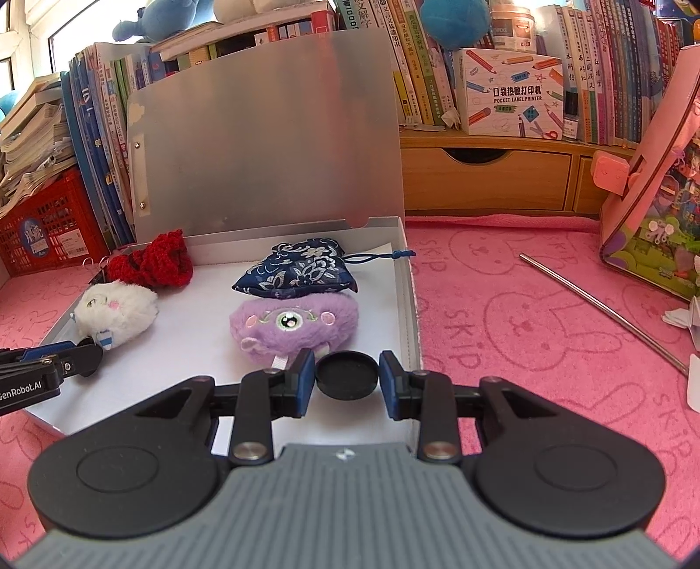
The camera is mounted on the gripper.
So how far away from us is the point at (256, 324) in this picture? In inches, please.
7.1 in.

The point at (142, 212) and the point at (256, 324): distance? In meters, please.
0.270 m.

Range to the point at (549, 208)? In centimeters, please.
32.1 cm.

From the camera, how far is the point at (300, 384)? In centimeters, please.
10.0 cm.

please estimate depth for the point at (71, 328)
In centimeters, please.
21.7 cm.

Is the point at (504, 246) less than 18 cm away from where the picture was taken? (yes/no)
No.

